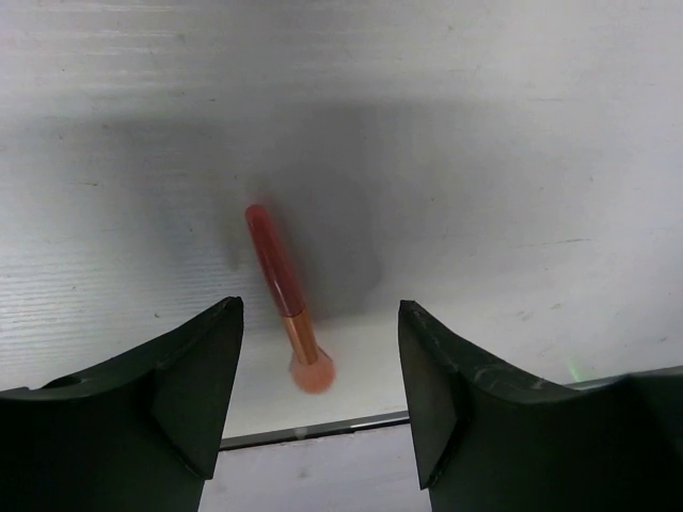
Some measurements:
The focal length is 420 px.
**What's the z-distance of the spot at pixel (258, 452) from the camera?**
Roughly 276 mm.

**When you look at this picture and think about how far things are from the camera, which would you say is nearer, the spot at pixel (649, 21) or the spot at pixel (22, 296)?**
The spot at pixel (649, 21).

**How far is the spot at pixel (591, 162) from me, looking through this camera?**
Roughly 144 mm.

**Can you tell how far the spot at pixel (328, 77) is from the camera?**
Roughly 105 mm.

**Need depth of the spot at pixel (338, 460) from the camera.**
Roughly 322 mm.

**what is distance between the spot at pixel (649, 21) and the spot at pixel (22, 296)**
Roughly 205 mm.

